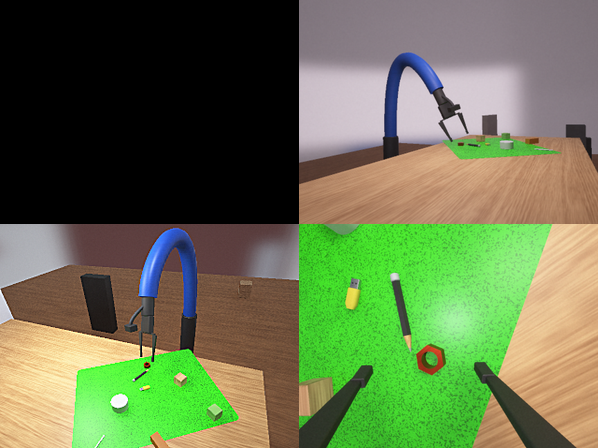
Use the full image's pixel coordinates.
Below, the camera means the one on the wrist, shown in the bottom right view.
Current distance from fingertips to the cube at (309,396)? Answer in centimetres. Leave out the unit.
14

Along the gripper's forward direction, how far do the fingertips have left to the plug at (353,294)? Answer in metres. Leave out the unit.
0.08

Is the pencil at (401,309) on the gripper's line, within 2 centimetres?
nope

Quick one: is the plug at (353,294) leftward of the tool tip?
yep

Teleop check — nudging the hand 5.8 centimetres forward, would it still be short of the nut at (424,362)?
nope

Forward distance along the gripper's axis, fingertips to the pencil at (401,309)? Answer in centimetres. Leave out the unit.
5

